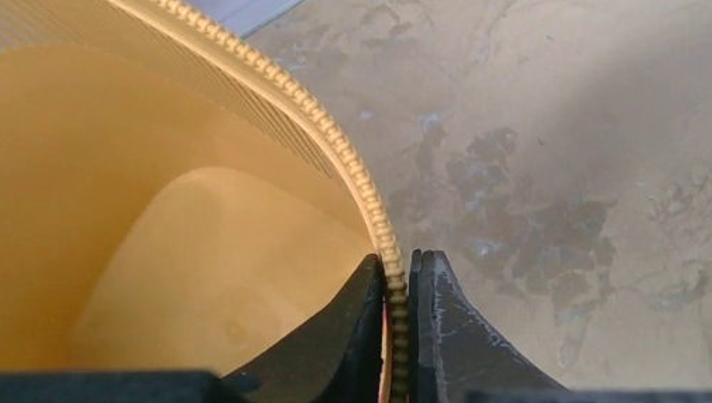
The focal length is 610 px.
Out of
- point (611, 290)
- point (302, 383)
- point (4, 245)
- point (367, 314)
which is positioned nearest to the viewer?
point (302, 383)

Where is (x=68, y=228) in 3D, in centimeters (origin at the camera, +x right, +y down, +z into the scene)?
(-10.5, 1.0, 24.1)

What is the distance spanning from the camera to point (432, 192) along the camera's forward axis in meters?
0.437

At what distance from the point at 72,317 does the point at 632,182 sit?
1.151ft

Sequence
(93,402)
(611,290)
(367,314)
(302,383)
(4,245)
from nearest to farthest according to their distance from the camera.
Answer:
1. (93,402)
2. (302,383)
3. (367,314)
4. (4,245)
5. (611,290)

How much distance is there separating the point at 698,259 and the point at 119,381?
1.446 ft

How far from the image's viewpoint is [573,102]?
430 mm

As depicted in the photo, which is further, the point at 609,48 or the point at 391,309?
the point at 609,48

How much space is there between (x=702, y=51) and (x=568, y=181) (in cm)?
14.7

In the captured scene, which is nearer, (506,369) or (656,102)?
(506,369)

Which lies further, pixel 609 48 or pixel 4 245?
pixel 609 48

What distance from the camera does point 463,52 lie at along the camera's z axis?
45.1 cm

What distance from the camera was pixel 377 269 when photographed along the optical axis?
0.449 ft

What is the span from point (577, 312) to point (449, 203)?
4.59 inches

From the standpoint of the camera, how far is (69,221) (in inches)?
9.46

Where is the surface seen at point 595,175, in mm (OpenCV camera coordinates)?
(173, -18, 418)

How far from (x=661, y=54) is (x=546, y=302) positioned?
0.207 meters

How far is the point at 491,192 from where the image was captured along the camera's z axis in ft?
1.408

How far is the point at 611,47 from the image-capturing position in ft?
1.419

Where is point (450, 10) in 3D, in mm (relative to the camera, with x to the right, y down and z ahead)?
(74, -149, 459)

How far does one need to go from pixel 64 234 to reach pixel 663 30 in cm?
41.4

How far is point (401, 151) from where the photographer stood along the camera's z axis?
1.461 ft

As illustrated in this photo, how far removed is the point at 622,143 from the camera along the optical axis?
16.50 inches
